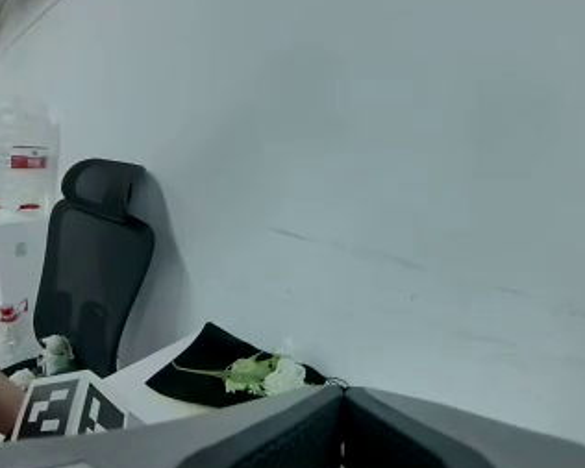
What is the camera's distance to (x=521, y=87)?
385 mm

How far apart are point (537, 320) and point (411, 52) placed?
590 mm

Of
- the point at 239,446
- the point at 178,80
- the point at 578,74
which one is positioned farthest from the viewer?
the point at 178,80

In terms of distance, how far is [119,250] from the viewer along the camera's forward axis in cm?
78.7

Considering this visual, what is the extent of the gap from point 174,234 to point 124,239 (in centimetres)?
14.6

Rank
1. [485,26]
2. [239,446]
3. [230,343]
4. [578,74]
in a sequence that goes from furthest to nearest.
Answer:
[230,343], [485,26], [578,74], [239,446]

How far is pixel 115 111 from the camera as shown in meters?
1.001

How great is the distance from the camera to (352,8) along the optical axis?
0.548 metres

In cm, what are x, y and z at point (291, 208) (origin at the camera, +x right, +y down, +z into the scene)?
(-0.3, -5.8, 63.2)

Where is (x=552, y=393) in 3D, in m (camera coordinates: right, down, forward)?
(0.503, 0.316, 0.352)

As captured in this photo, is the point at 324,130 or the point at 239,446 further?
the point at 324,130

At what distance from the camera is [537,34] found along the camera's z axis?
0.355 metres

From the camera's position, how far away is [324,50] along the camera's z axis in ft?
1.916

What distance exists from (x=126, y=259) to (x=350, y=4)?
33.97 inches

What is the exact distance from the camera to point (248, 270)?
0.695 m

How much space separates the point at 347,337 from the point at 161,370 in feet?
1.263

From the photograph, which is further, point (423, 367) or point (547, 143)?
point (423, 367)

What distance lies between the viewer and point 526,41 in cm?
36.9

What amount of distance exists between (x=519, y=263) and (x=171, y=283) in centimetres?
89.2

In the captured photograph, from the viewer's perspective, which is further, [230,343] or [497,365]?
[230,343]

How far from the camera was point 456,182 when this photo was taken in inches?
18.05

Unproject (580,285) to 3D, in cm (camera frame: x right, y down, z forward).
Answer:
(51.3, 8.5, 33.7)

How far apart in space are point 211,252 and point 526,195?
2.399ft
